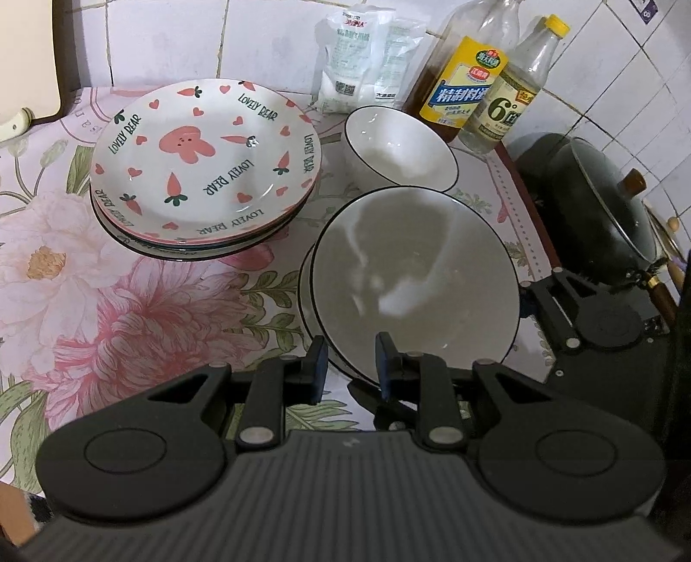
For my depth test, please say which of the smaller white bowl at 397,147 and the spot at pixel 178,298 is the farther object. The farther one is the smaller white bowl at 397,147.
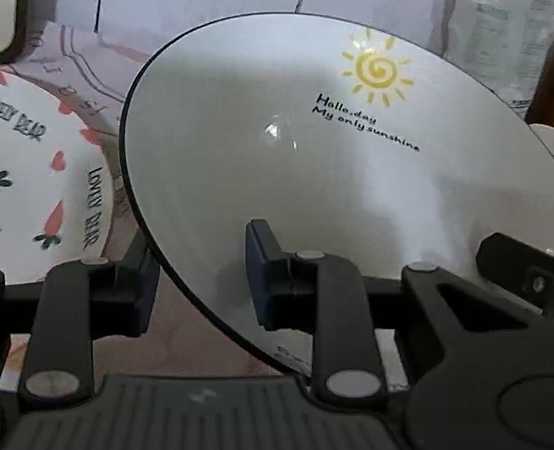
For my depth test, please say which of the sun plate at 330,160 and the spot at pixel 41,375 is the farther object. The farther one is the sun plate at 330,160.
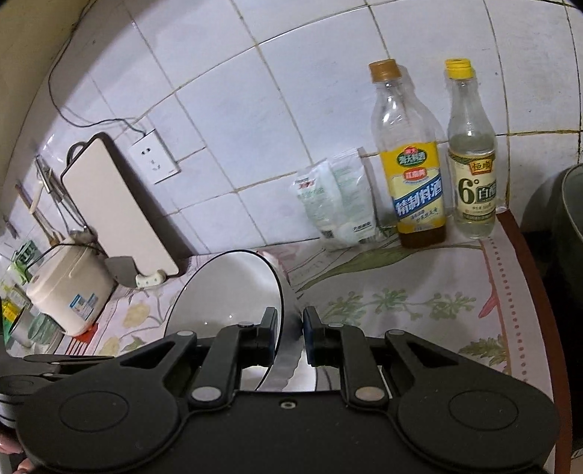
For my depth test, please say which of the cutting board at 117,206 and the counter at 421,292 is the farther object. The farther one is the cutting board.
